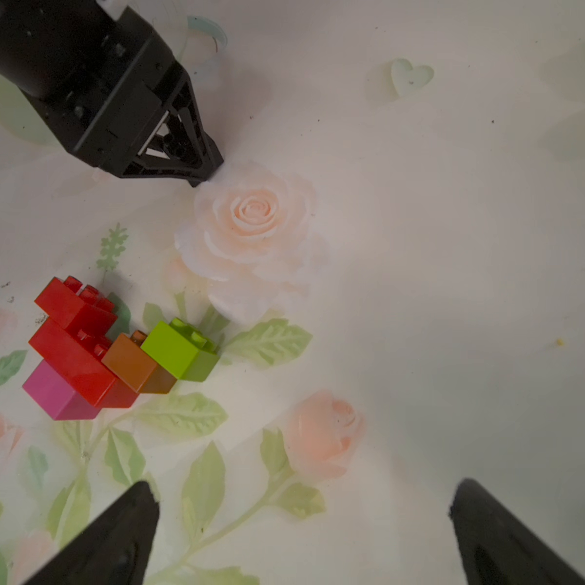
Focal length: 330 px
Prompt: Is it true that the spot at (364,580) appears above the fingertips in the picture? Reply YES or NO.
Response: NO.

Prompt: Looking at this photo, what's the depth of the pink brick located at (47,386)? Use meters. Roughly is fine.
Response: 0.20 m.

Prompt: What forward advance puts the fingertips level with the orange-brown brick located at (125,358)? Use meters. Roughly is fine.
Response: 0.10 m.

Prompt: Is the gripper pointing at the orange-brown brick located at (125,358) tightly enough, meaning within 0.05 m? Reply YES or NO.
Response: NO.

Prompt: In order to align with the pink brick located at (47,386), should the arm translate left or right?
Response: Left.

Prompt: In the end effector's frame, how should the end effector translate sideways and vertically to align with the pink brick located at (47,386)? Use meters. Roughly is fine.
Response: Left: 0.16 m; down: 0.04 m.

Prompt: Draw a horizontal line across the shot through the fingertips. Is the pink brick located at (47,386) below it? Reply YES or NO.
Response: NO.

